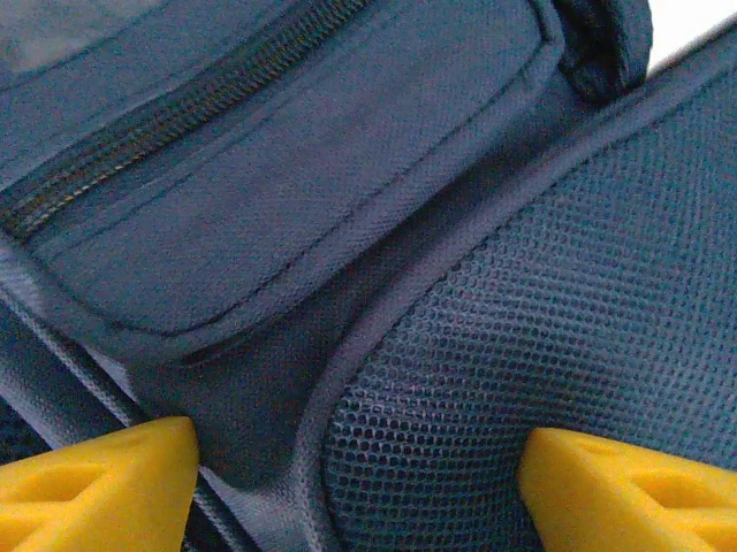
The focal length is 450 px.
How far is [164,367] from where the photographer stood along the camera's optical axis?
0.297ft

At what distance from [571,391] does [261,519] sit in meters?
0.071

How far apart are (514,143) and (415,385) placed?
0.059 metres

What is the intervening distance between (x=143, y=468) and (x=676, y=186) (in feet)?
0.386

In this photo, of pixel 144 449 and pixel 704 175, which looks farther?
pixel 704 175

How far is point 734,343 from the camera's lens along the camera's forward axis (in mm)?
94

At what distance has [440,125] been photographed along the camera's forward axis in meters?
0.094

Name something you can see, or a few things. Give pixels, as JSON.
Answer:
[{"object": "mesh panel", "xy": [553, 289]}]

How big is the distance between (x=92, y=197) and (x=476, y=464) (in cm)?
9.1

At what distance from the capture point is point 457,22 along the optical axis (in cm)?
9.6

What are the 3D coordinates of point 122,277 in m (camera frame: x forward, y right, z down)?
(0.084, -0.045, 0.000)

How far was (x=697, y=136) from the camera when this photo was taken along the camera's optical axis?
0.327ft

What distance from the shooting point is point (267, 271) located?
0.089 metres

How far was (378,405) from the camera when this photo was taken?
87 mm

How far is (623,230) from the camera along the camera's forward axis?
0.310ft

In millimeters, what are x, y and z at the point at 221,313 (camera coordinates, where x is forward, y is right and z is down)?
(87, -27, 6)
